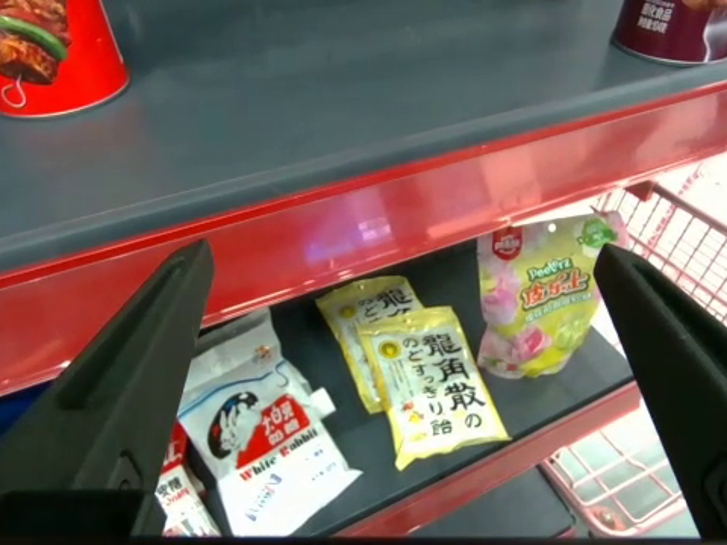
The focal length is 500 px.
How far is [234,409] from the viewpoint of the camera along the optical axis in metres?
0.530

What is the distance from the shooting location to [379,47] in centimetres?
29.9

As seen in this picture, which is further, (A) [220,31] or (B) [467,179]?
(A) [220,31]

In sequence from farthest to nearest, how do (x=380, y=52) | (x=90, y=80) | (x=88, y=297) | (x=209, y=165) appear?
(x=380, y=52)
(x=90, y=80)
(x=209, y=165)
(x=88, y=297)

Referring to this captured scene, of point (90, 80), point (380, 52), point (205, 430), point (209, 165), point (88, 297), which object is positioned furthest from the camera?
point (205, 430)

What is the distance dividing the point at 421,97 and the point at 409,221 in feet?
0.242

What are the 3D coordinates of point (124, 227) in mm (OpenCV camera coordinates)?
(-86, -16, 180)

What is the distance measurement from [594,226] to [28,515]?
56.1 cm

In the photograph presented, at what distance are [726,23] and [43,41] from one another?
0.332 m

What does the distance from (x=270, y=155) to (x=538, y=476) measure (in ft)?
2.958

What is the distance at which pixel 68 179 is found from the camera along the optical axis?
0.671 feet

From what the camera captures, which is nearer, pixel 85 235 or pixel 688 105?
pixel 85 235

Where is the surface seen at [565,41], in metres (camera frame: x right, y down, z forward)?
(0.122, -0.140, 0.302)

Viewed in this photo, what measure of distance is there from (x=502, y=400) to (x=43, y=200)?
0.522 m

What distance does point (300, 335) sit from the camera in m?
0.652

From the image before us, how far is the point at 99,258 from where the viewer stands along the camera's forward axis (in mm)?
173

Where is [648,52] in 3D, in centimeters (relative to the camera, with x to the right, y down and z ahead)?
(16.0, -12.4, 27.8)

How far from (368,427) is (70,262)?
0.444 meters

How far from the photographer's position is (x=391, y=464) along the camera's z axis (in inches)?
20.99

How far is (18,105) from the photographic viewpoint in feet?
0.782

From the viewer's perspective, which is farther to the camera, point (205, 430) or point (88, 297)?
point (205, 430)

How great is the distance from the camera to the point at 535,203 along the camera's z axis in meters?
0.234

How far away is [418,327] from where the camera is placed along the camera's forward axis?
632 mm
